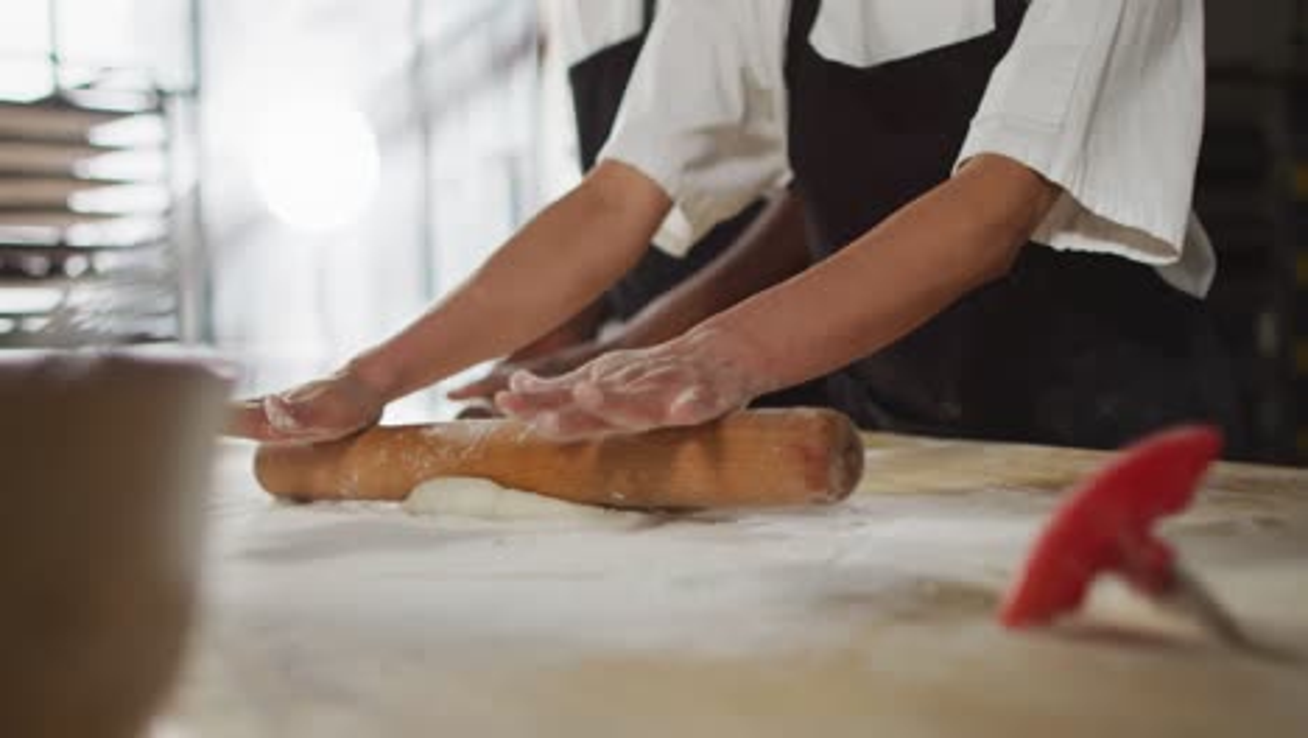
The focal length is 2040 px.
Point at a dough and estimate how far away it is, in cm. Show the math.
Location: (501, 504)
Edges: (409, 493), (641, 518)
Apparent span = sqrt((641 - 409)**2 + (518 - 493)**2) = 233 px
Actual span ~ 16.0 cm
Depth = focal length * actual span / apparent span = 2040 * 16.0 / 233 = 140.1 cm
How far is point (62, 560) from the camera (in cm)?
84.3
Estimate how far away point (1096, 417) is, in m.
1.74
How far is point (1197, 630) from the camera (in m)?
1.00
